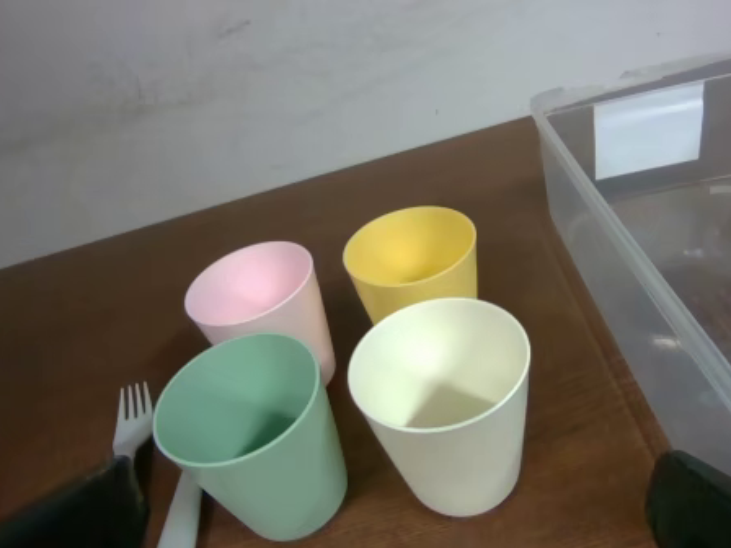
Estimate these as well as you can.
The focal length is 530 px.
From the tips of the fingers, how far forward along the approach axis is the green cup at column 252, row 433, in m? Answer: roughly 0.159 m
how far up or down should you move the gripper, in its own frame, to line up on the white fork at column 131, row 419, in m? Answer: down 0.158 m
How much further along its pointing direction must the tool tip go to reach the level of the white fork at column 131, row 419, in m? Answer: roughly 0.208 m
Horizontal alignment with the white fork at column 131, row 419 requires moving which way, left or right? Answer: left
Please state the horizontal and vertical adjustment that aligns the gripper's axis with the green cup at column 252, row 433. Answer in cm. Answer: left 8.3 cm, down 12.6 cm
